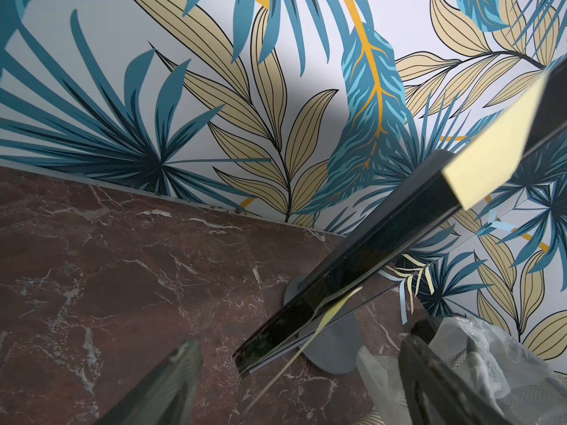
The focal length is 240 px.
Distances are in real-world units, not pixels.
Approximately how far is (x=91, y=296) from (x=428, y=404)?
383 mm

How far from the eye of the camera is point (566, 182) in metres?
0.610

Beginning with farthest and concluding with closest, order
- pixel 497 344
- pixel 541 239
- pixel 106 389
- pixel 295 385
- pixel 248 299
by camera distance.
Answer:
pixel 541 239 → pixel 248 299 → pixel 295 385 → pixel 106 389 → pixel 497 344

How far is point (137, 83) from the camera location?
39.0cm

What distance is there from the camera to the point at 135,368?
0.294m

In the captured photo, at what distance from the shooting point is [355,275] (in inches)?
4.43

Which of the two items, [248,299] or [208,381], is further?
[248,299]

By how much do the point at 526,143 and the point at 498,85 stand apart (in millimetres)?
842

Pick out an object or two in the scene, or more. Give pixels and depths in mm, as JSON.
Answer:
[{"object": "sticky note", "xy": [497, 152], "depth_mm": 71}]

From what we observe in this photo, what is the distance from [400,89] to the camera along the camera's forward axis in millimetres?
545

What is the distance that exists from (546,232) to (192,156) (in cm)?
95.8

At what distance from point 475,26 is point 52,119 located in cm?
83.0

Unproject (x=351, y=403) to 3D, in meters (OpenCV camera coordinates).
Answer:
(0.119, 0.309, 0.405)

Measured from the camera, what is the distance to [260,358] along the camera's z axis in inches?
6.44

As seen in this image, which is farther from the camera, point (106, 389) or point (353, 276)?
point (106, 389)

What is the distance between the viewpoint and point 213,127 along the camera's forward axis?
47.1 cm

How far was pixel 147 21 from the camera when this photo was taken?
347mm

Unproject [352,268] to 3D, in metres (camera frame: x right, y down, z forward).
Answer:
(0.034, 0.026, 0.114)
